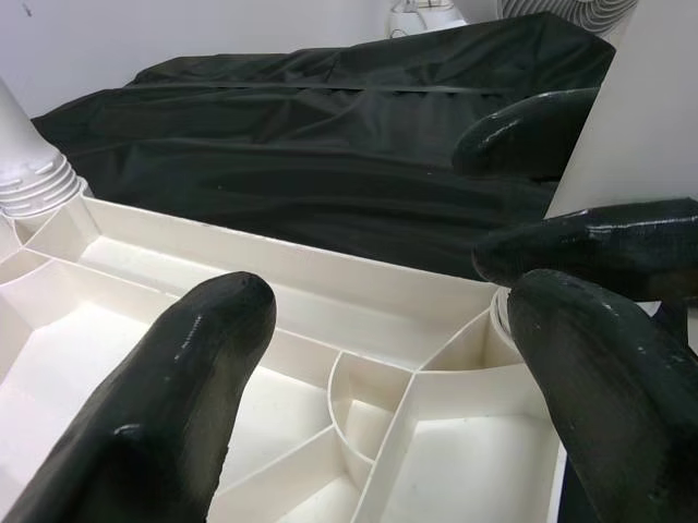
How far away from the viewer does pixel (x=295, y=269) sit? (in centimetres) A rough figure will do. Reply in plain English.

The z-distance from the camera to pixel (x=295, y=269) is 24 centimetres.

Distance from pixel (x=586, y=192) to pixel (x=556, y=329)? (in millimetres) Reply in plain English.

distance from pixel (x=556, y=329) to pixel (x=586, y=192) is roughly 56 millimetres

